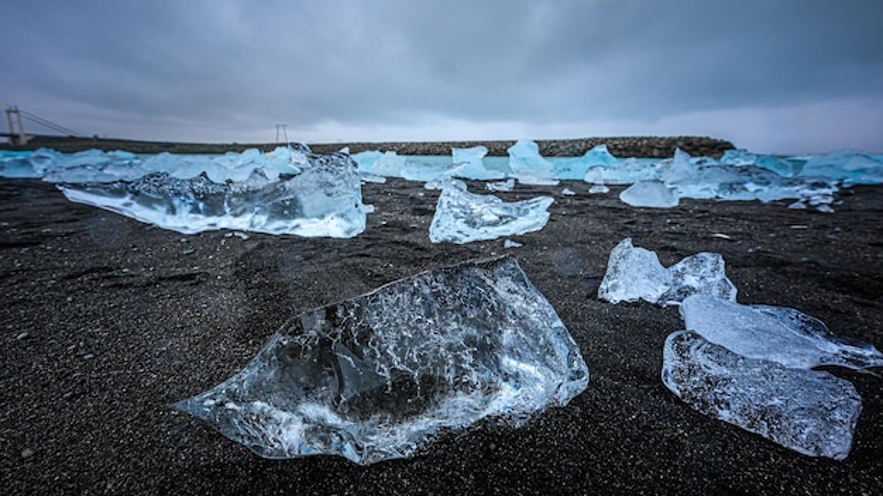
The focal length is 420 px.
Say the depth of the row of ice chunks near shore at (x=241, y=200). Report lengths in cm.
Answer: 172 centimetres.
